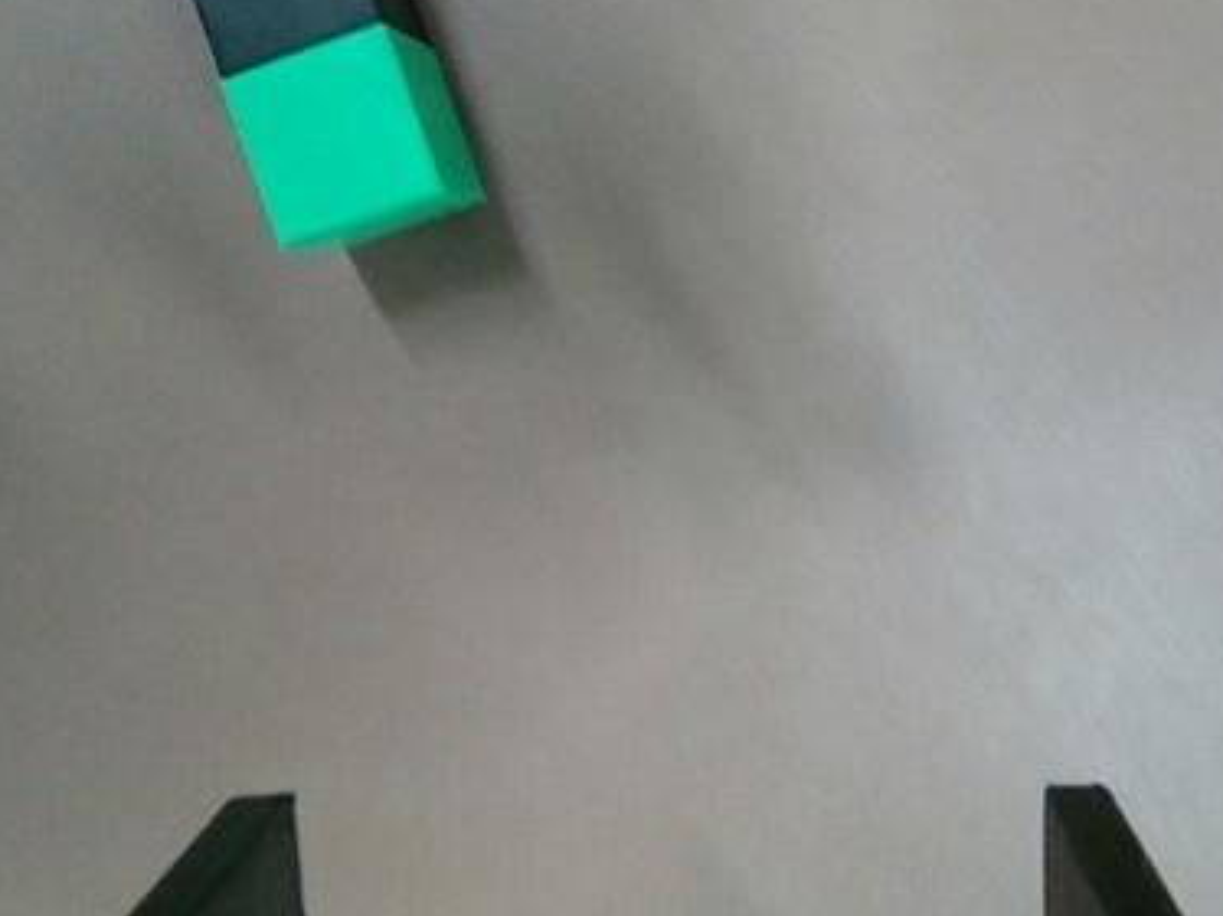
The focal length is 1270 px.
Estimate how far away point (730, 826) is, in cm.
29.3
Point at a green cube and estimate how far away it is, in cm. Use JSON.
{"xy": [351, 132], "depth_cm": 23.9}
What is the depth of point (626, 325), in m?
0.283
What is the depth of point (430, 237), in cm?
28.2
